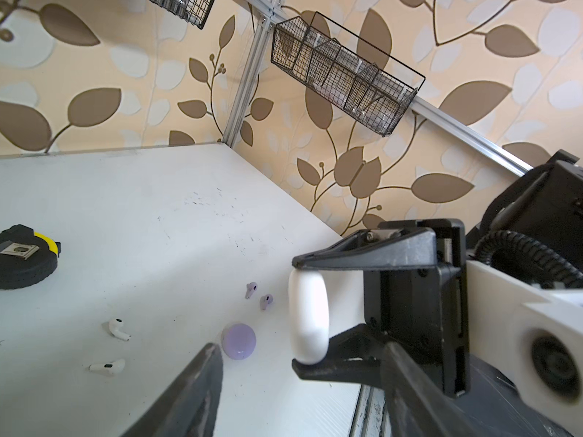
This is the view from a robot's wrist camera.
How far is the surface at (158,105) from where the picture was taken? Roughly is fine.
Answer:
65 centimetres from the camera.
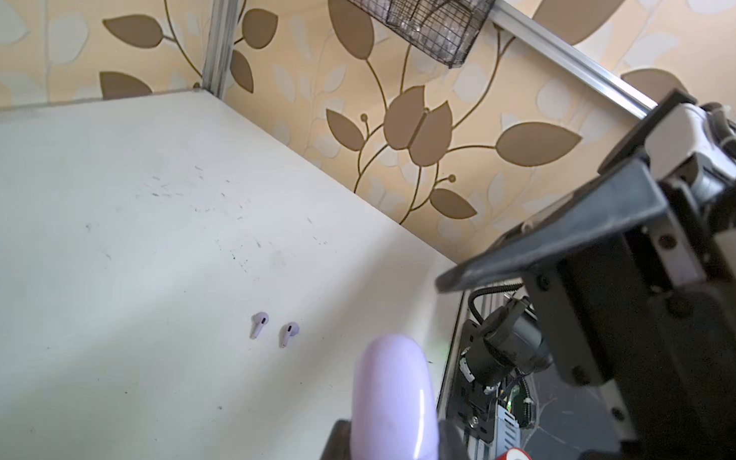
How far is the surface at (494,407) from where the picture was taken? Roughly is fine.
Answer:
46 centimetres from the camera.
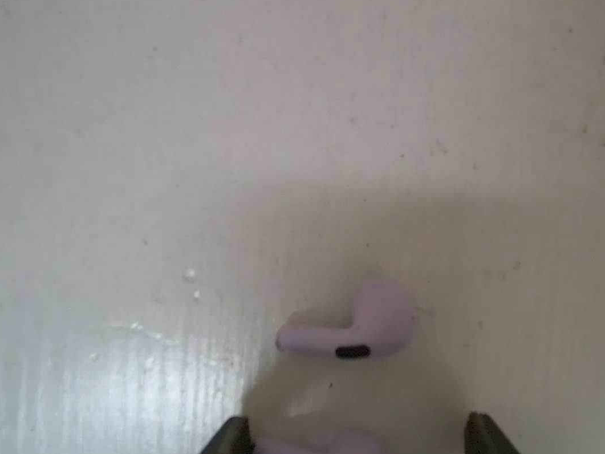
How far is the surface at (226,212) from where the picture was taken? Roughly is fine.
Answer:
10 centimetres from the camera.
